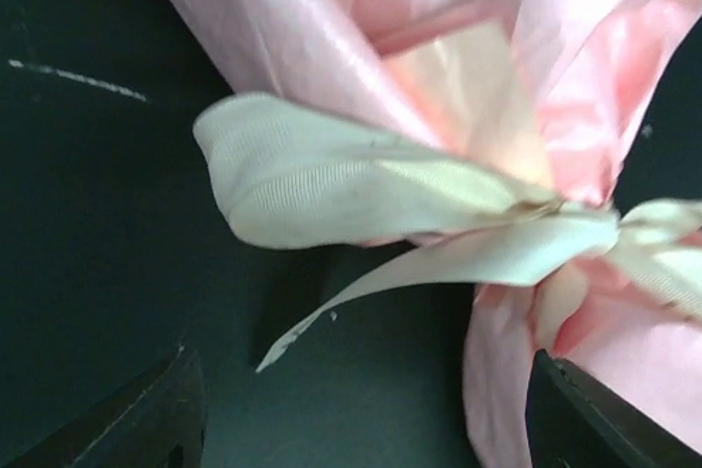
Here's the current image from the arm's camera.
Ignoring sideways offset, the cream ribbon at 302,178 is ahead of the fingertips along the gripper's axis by 1.7 inches.
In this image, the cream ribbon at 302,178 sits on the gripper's left.
